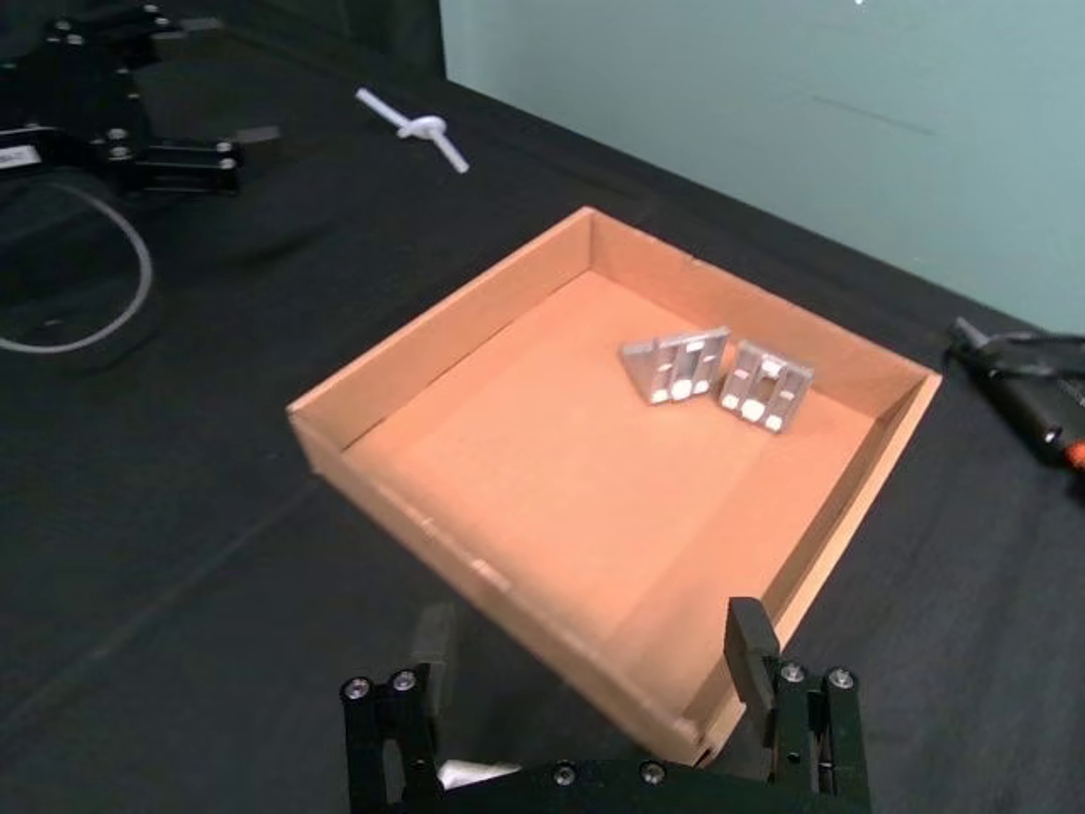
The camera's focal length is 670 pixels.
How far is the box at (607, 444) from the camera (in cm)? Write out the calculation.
True size ≈ 20.0 cm
Edges: (414, 322), (823, 581)
Size in the image = √((823 − 414)² + (581 − 322)²) = 484 px
Depth = focal length × true size ÷ size in the image = 670 × 20.0 ÷ 484 = 27.7 cm
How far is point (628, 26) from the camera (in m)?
0.740
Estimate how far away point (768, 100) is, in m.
0.692
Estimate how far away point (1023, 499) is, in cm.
30.3
